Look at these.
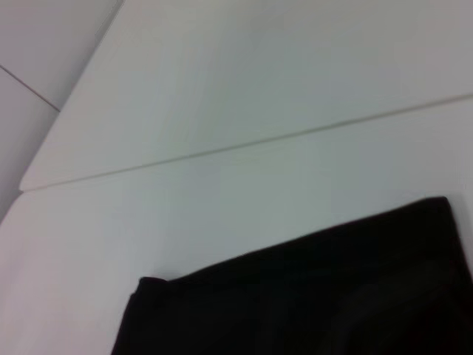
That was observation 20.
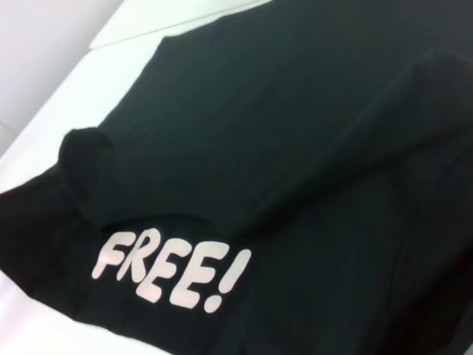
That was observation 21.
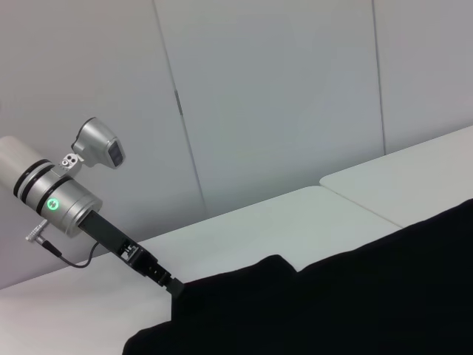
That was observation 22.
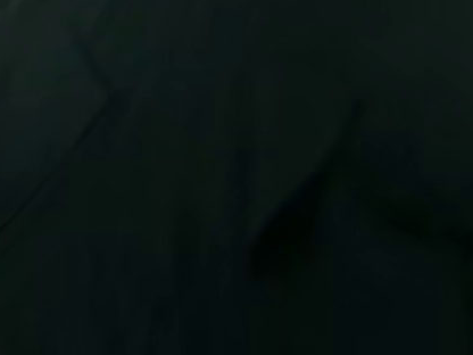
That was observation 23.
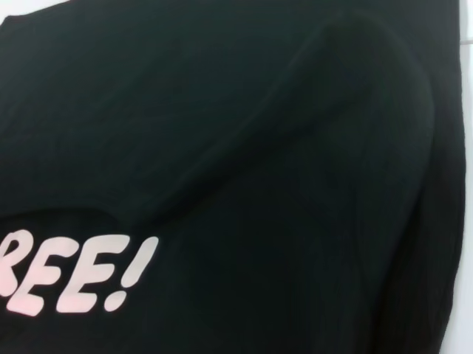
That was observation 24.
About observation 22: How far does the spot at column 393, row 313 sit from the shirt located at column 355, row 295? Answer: 47 millimeters
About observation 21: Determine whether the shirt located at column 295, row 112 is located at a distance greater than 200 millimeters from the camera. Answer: yes
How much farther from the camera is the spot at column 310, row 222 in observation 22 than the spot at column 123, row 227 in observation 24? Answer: 393 millimeters
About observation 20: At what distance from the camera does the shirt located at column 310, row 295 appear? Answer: 287 millimeters
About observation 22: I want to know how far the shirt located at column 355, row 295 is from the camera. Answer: 499 millimeters
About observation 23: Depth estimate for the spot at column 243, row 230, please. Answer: 284 millimeters
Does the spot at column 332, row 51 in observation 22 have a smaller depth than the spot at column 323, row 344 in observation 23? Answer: no
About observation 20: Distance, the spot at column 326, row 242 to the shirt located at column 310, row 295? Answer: 37 millimeters
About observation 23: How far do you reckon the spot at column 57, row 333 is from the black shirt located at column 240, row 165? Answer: 125 millimeters
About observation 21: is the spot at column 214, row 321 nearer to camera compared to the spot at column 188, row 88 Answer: yes
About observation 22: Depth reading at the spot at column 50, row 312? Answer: 622 millimeters
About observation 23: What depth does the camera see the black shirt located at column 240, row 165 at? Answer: 306 millimeters
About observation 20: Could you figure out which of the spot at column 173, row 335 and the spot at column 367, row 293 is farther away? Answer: the spot at column 173, row 335
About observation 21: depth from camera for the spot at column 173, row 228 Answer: 388 millimeters
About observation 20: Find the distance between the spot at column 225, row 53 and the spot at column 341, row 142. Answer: 253 millimeters
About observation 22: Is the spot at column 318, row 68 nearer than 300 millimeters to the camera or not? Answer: no
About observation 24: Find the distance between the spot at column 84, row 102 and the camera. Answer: 398 millimeters
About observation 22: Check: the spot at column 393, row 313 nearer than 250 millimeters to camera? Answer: no
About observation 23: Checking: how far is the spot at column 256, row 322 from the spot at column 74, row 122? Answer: 200 millimeters
